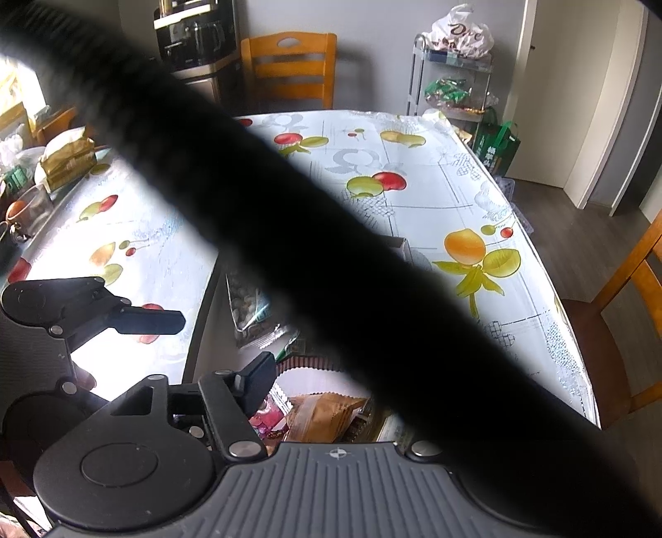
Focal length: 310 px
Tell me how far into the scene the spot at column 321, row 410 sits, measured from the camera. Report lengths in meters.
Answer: It's roughly 0.198 meters from the lens.
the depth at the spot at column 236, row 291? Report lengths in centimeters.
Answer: I'd estimate 28.8 centimeters.
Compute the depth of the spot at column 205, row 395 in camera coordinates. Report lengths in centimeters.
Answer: Approximately 8.0 centimeters.
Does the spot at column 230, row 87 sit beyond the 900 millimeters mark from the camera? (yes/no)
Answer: yes
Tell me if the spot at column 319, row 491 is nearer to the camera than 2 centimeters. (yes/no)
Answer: no
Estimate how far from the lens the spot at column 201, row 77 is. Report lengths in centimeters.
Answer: 92.9 centimeters, roughly.
